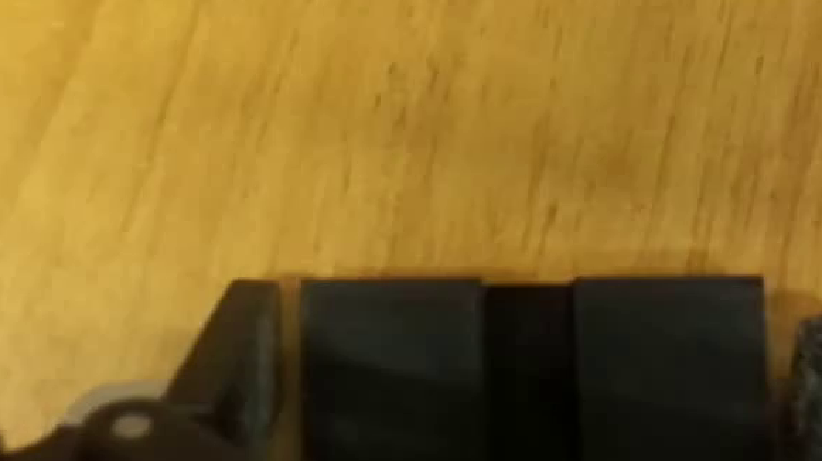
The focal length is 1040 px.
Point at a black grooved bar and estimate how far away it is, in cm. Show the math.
Location: (399, 391)
Edge pixels: (299, 416), (488, 412)
Span in the image = √((488 - 299)² + (416 - 412)²) = 189 px
Actual span ≈ 2.6 cm
Depth = focal length · actual span / span in the image = 1040 · 2.6 / 189 = 14.3 cm
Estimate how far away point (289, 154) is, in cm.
16.3
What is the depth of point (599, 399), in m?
0.14
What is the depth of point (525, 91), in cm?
16.2
